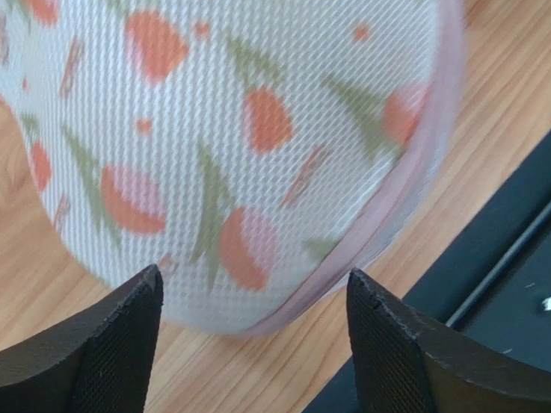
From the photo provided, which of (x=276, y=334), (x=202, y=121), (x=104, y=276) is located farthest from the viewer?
(x=276, y=334)

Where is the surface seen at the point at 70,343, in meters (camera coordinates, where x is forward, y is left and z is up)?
(0.085, 0.037, -0.025)

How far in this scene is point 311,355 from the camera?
8.53 inches

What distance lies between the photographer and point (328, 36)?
0.17m

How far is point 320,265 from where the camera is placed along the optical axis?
0.592 ft

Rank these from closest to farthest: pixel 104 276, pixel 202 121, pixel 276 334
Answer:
1. pixel 202 121
2. pixel 104 276
3. pixel 276 334

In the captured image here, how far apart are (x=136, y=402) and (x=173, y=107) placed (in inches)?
3.74

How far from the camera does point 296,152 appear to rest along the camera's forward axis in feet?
0.57

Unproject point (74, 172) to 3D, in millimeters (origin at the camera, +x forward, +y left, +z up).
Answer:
(180, 76, 13)

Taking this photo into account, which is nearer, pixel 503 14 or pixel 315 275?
pixel 315 275

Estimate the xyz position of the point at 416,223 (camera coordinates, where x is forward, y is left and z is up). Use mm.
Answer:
(217, -62, -8)

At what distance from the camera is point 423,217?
21.7 centimetres

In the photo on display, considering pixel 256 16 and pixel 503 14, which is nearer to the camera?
pixel 256 16

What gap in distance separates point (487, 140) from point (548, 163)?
28 millimetres

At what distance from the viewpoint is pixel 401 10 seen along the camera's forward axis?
173mm

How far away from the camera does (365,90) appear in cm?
17.6

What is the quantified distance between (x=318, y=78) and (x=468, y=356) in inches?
4.57

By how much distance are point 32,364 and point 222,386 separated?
15.6cm

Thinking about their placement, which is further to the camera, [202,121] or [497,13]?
[497,13]

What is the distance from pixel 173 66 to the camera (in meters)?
0.16

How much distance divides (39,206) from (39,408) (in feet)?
0.61

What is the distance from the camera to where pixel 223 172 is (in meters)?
0.17

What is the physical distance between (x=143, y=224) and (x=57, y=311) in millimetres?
87
